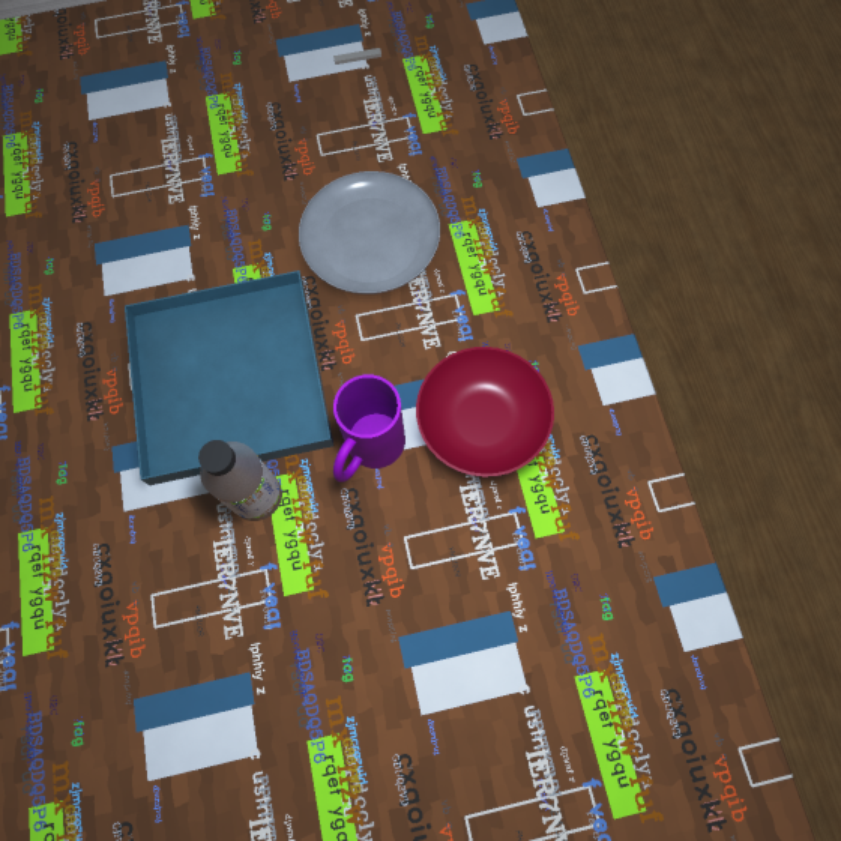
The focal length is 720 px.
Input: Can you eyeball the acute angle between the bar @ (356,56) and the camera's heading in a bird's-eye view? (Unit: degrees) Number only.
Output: 82
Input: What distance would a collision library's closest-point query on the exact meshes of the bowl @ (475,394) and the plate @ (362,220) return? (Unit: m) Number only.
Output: 0.111
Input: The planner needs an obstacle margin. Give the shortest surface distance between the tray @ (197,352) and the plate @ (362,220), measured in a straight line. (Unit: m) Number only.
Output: 0.013
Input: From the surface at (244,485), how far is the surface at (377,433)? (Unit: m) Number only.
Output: 0.134
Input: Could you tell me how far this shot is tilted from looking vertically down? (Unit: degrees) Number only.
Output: 19
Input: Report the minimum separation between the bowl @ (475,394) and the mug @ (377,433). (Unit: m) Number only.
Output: 0.015
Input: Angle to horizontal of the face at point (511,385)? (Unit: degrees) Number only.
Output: 36
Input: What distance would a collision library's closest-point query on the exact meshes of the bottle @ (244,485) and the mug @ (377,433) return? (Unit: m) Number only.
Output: 0.064
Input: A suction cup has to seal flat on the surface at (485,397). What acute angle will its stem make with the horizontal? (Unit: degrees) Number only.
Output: 90
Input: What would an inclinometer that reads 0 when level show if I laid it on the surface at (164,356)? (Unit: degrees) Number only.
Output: 0
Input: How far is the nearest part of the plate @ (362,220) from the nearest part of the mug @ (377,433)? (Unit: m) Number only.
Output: 0.139
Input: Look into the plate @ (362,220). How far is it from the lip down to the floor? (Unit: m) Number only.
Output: 0.020
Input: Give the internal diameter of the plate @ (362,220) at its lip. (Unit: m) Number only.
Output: 0.168
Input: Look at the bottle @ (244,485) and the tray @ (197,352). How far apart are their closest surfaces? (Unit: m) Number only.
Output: 0.008
